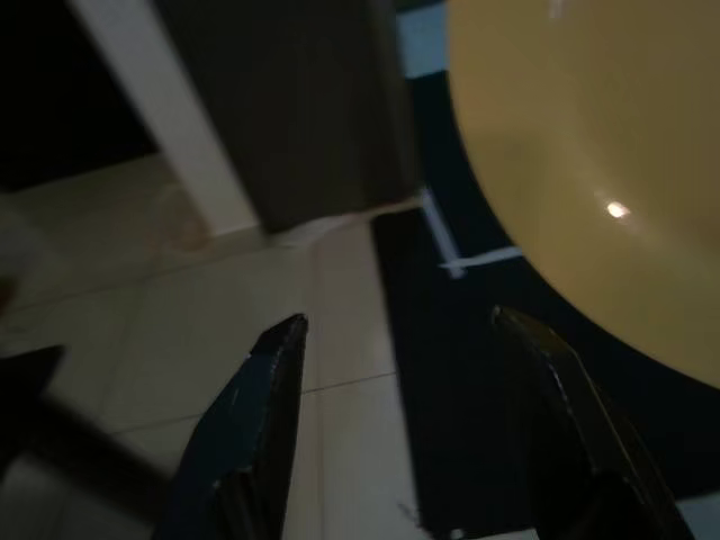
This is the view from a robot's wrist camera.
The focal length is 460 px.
depth to the surface at (662,263):
13.7 cm
front-most of the surface at (601,423), the surface at (396,69):
The surface at (601,423)
camera range gap the surface at (600,234) over the surface at (194,444):
7.6 cm
the surface at (416,375) depth estimate:
87.8 cm
camera-to-surface at (669,227) distance:
13.8 cm
